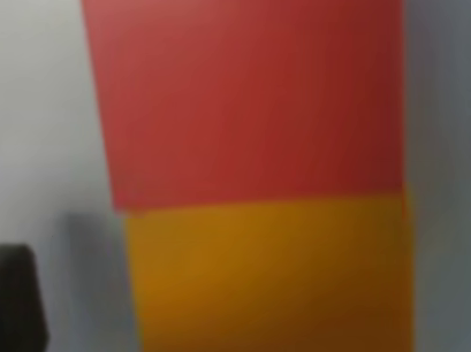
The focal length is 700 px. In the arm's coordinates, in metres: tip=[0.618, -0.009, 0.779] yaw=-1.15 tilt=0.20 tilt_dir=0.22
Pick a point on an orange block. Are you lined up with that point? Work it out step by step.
Orange block: at (268, 285)
Going straight down, the gripper lands at: (308, 265)
Error right in the picture ≈ -0.007 m
Error up in the picture ≈ 0.001 m
Picture right, in the arm's axes = (cos(yaw), sin(yaw)) = (cos(-1.15), sin(-1.15)) = (0.408, -0.913)
Picture up, in the arm's axes = (-sin(yaw), cos(yaw)) = (0.913, 0.408)
Move = error right × picture right + error up × picture up = -0.007 × (0.408, -0.913) + 0.001 × (0.913, 0.408) = (-0.002, 0.007) m
Goal = tip + move = (0.618, -0.009) + (-0.002, 0.007) = (0.616, -0.002) m
Length of the move = √((-0.002)² + 0.007²) = 0.007 m
Lined up (within 0.02 m)? 0.007 < 0.02, so yes
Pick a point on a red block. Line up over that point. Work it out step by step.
Red block: at (245, 55)
Going straight down, the gripper lands at: (308, 265)
Error right in the picture ≈ -0.010 m
Error up in the picture ≈ 0.039 m
Picture right, in the arm's axes = (cos(yaw), sin(yaw)) = (cos(-1.15), sin(-1.15)) = (0.408, -0.913)
Picture up, in the arm's axes = (-sin(yaw), cos(yaw)) = (0.913, 0.408)
Move = error right × picture right + error up × picture up = -0.010 × (0.408, -0.913) + 0.039 × (0.913, 0.408) = (0.032, 0.025) m
Goal = tip + move = (0.618, -0.009) + (0.032, 0.025) = (0.650, 0.016) m
Length of the move = √(0.032² + 0.025²) = 0.041 m
Already lined up (within 0.02 m)? 0.041 ≥ 0.02, so no
